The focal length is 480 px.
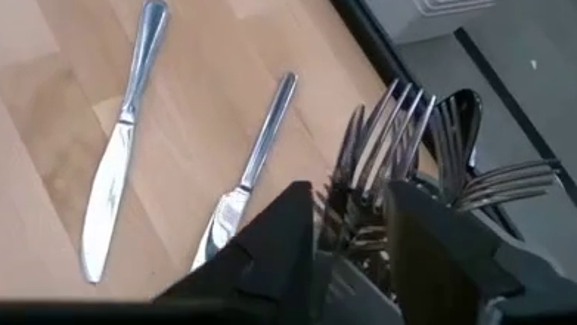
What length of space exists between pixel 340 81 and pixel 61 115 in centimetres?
22.4

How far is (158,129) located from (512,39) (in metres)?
1.91

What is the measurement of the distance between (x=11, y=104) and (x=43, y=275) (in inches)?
4.44

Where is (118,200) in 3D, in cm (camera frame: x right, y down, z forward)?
(-11.0, 2.4, 32.1)

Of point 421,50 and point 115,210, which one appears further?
point 421,50

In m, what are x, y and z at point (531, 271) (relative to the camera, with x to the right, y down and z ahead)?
(0.033, 0.015, 0.065)

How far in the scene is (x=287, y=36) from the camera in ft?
1.37

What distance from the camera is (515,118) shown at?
173.8cm

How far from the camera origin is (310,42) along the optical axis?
42.5 cm

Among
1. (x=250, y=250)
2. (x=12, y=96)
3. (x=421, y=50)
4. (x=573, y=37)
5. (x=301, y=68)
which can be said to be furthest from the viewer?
(x=573, y=37)

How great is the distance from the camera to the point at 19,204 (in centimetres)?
30.0

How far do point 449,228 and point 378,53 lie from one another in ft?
1.24

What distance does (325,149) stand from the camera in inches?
15.42

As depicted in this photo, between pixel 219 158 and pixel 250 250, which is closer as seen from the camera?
pixel 250 250

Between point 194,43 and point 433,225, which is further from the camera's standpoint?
point 194,43

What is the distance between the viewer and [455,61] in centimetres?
172.4

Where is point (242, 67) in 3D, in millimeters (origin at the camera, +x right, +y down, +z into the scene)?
(-37, -78, 390)

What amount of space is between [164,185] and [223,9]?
0.534ft

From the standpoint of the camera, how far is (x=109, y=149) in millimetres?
329

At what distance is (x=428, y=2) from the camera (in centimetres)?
141.4

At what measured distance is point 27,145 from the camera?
0.31 m

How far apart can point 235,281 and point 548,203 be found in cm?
183.7

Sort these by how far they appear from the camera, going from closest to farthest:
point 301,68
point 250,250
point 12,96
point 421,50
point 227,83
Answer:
point 250,250 < point 12,96 < point 227,83 < point 301,68 < point 421,50
